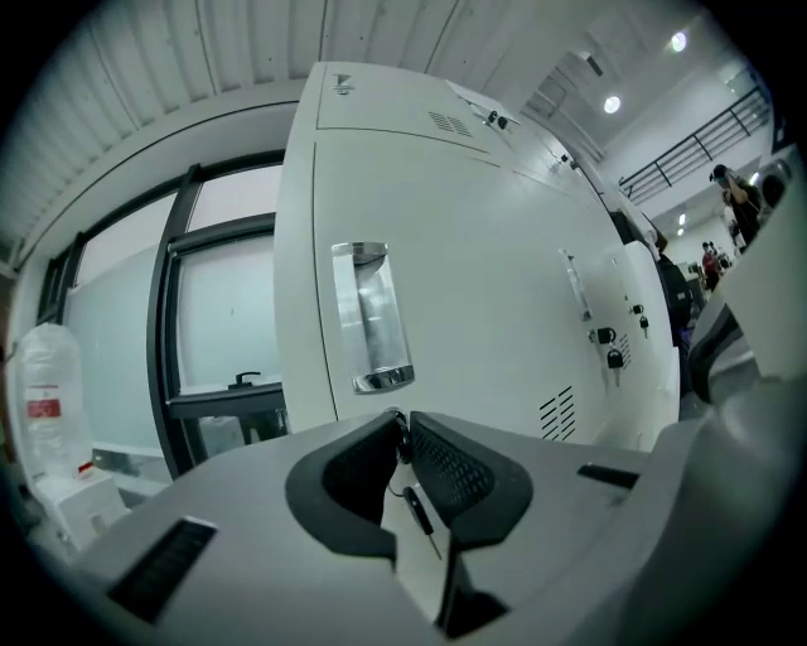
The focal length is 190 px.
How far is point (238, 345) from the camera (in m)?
0.731
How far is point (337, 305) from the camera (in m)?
0.127
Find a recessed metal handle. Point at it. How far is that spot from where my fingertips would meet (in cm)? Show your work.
Where the fingertips would meet: pixel (415, 409), depth ≈ 11.0 cm
Recessed metal handle: pixel (370, 316), depth ≈ 13.2 cm
Ahead = object depth - fingertip depth = 13.2 - 11.0 = 2.2 cm
Right of the fingertips ≈ -3.1 cm
Down from the fingertips ≈ -5.7 cm
Distance = √(ahead² + right² + down²) = √(2.2² + (-3.1)² + (-5.7)²) = 6.9 cm
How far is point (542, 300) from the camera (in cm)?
18.7
